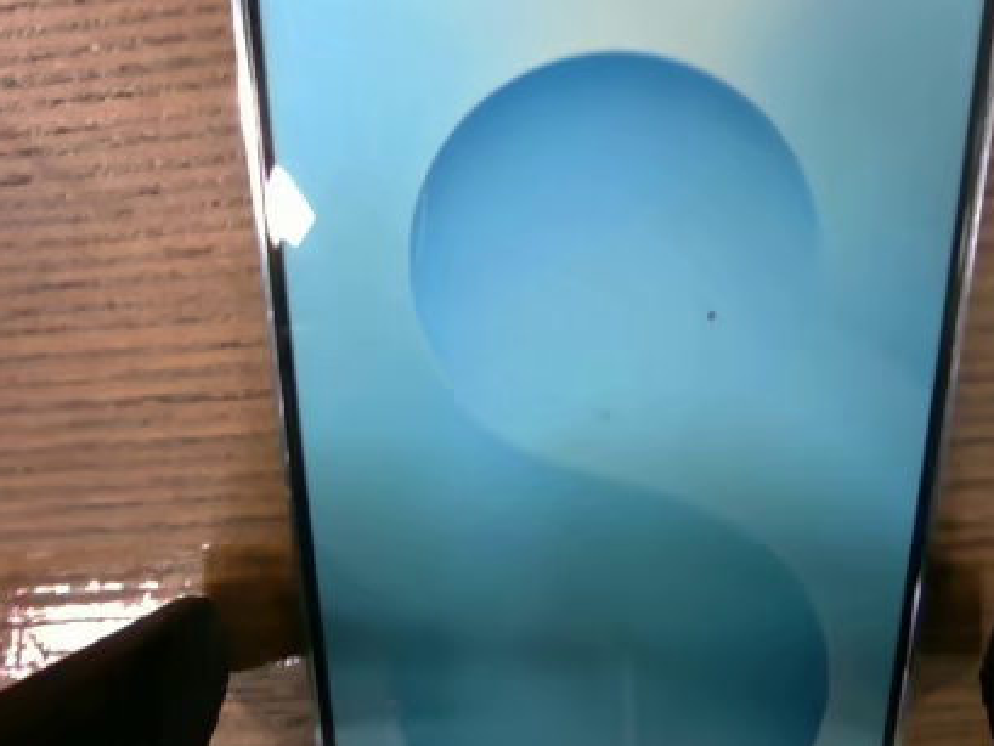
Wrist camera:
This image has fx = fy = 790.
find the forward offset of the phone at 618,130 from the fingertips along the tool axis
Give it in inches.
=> 0.4 in
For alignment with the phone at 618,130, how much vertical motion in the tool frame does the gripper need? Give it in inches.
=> 2.3 in up
